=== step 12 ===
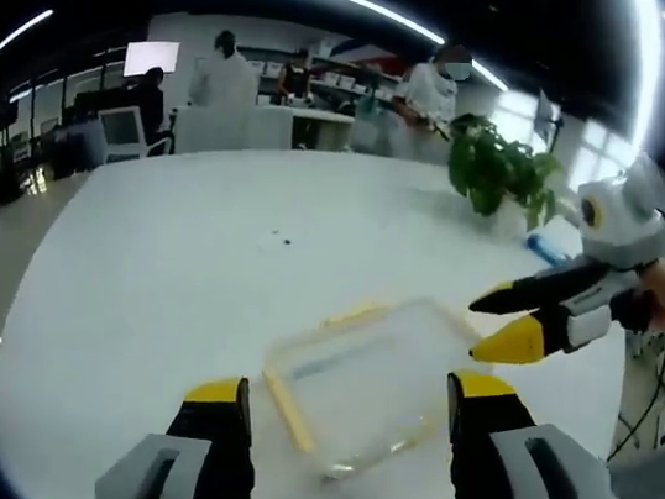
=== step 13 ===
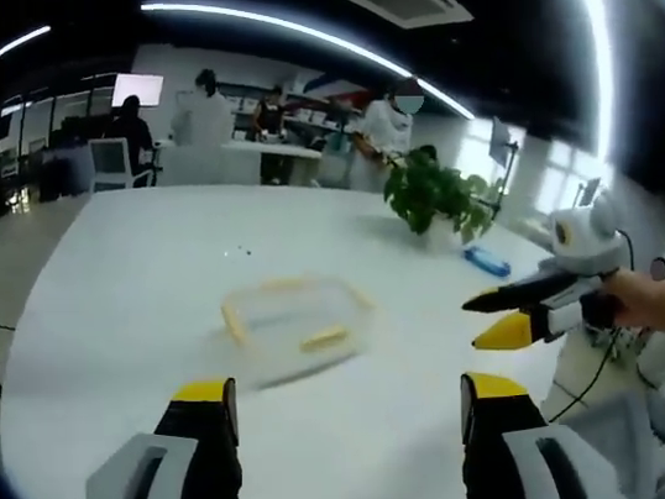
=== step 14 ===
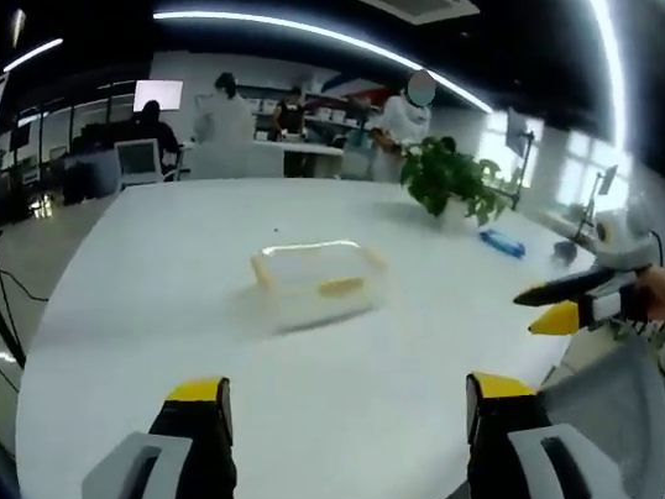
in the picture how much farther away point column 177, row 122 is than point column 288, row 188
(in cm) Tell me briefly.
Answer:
Close to 255.8 cm.
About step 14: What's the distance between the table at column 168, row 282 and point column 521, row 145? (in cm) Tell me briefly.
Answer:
Just about 262.7 cm.
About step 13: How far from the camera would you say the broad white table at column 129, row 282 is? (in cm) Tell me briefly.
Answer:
Estimated at 35.6 cm.
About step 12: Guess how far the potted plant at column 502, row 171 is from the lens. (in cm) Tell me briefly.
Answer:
Estimated at 51.2 cm.
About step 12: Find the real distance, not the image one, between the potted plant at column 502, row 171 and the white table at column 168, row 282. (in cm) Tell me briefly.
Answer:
Roughly 69.3 cm.
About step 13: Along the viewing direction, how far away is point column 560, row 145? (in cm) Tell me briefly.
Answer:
Close to 291.7 cm.
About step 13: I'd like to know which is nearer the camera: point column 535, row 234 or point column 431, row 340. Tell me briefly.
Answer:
Point column 431, row 340.
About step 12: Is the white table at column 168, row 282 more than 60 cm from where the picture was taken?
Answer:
No
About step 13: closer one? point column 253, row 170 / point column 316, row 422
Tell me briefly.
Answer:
Point column 316, row 422.
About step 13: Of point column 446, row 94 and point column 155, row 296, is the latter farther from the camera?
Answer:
No
